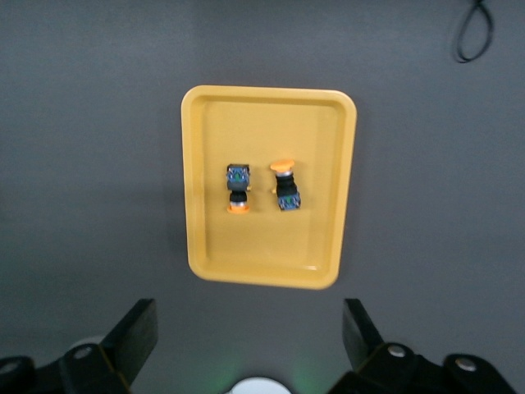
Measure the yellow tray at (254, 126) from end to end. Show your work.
True size ≈ 33.3 cm
Edge pixels: (260, 283), (270, 88)
Apparent size = √((270 − 260)² + (283 − 88)²) = 195 px
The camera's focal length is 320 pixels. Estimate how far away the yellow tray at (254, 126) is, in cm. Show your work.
Distance from the camera = focal length × true size ÷ apparent size = 320 × 33.3 ÷ 195 = 54.6 cm
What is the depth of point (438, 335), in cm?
59.5
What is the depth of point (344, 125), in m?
0.473
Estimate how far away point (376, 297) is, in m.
0.585
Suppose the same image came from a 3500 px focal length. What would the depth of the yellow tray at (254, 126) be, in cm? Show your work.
Distance from the camera = focal length × true size ÷ apparent size = 3500 × 33.3 ÷ 195 = 597.7 cm
